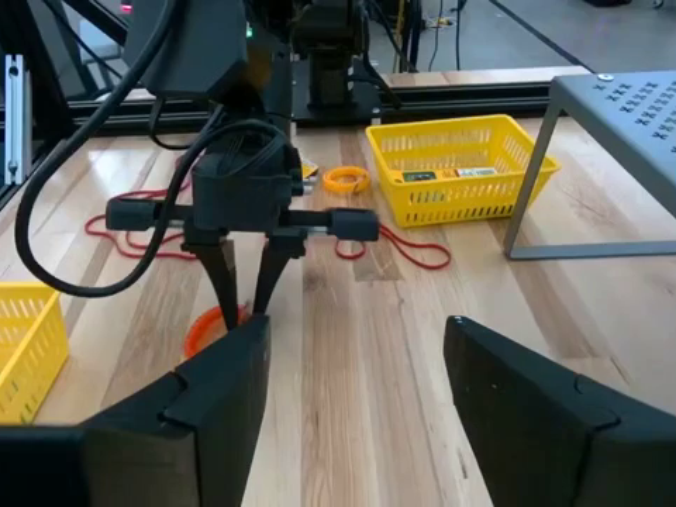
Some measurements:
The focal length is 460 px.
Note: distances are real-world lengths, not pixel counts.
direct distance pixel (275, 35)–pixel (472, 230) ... 25 cm
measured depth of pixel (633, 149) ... 24 cm
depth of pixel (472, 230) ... 43 cm
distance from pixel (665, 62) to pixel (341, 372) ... 364 cm
